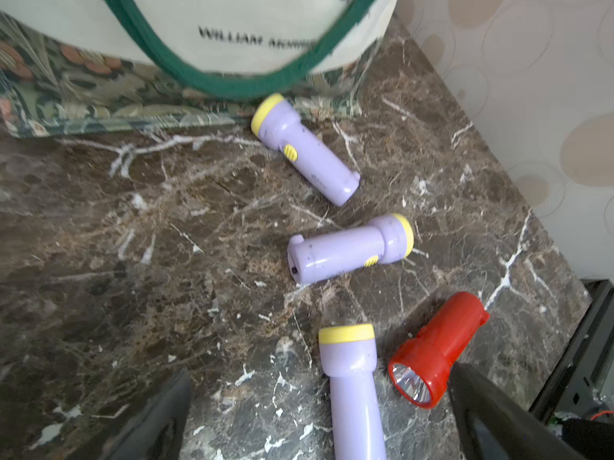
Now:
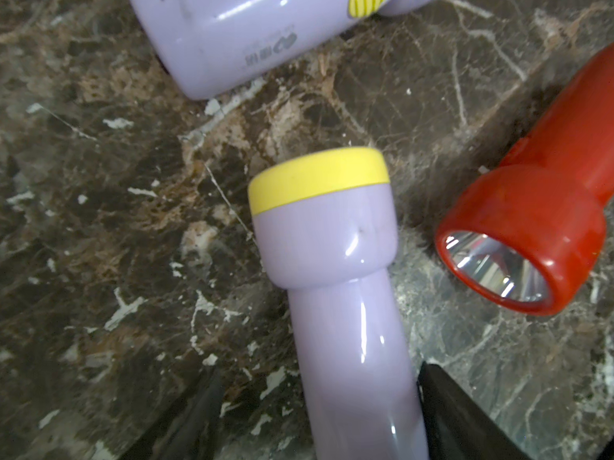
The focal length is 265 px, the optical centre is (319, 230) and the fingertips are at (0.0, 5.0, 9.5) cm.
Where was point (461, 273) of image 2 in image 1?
[398, 385]
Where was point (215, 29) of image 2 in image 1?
[321, 264]
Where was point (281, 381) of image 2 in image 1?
[310, 431]
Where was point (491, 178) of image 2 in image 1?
[412, 342]
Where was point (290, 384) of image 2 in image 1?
[314, 434]
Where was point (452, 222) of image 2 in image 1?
[395, 359]
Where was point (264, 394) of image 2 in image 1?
[301, 437]
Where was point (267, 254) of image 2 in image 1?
[325, 360]
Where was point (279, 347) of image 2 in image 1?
[312, 411]
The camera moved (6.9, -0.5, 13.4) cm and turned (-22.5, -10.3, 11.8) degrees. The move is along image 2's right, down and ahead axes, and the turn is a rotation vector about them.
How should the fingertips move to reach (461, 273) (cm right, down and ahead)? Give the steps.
Match in image 1: (398, 385)
Lens distortion: small, but non-square pixels can throw off triangulation
Depth by eye ≈ 11.2 cm
Right of the camera = (x - centre x) * depth / focal length = (461 - 319) * 11.2 / 265 = 6.0 cm
Down from the camera = (y - centre y) * depth / focal length = (273 - 230) * 11.2 / 265 = 1.8 cm
Offset = (right, down, depth) - fingertips = (6.0, 1.8, 11.2) - (0.0, 5.0, 9.5) = (6.0, -3.2, 1.7) cm
Between the fingers? no
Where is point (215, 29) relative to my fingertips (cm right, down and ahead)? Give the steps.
Match in image 1: (321, 264)
Lens distortion: small
Without the rotation = (321, 264) rotated by (22.5, 10.3, -11.8) degrees = (366, 152)
Shift in x = 366 - 215 = 151 px
Pixels from centre = 366 - 319 = 47 px
Depth = (focal length * move right - pixels from centre * move ahead) / shift = (265 * 6.9 - 47 * 13.4) / 151 = (1828.5 - 629.8) / 151 = 1198.7 / 151 = 7.9 cm
Right of the camera ≈ -3.1 cm
Down from the camera ≈ -5.6 cm
Offset = (right, down, depth) - fingertips = (-3.1, -5.6, 7.9) - (0.0, 5.0, 9.5) = (-3.1, -10.6, -1.6) cm
Between the fingers? no
